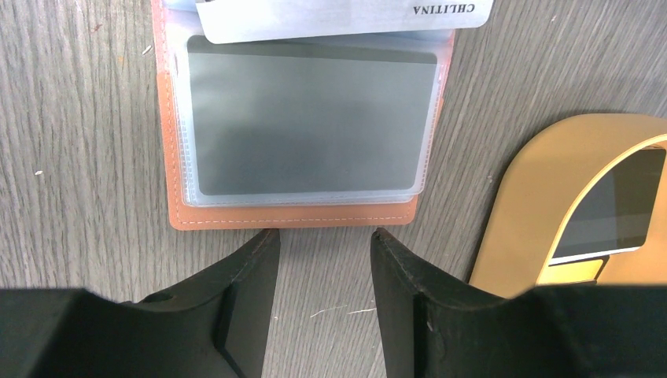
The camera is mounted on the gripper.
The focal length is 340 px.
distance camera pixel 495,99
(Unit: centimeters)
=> 14.9 cm
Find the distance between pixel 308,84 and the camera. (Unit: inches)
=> 4.6 in
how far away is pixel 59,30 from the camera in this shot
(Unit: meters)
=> 0.099 m
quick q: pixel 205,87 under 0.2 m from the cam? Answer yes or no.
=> Yes
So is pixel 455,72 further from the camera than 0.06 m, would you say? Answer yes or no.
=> Yes
